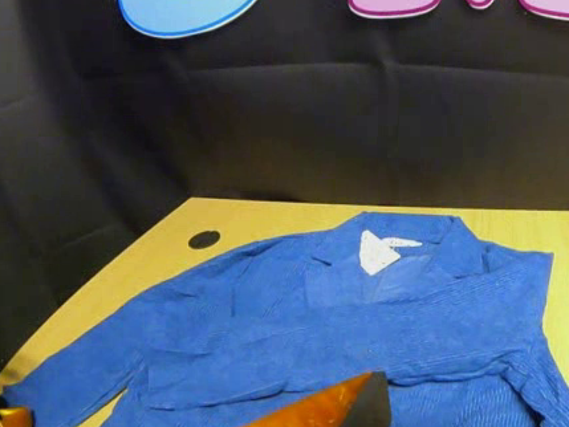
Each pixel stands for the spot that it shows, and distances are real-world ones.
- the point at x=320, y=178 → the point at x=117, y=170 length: 47.7cm
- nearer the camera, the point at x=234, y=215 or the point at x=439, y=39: the point at x=439, y=39
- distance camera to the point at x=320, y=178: 67.9cm
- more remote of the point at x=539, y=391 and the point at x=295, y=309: the point at x=295, y=309
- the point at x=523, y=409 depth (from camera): 27.3cm
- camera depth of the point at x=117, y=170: 87.7cm
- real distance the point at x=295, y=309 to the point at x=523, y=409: 27.1cm
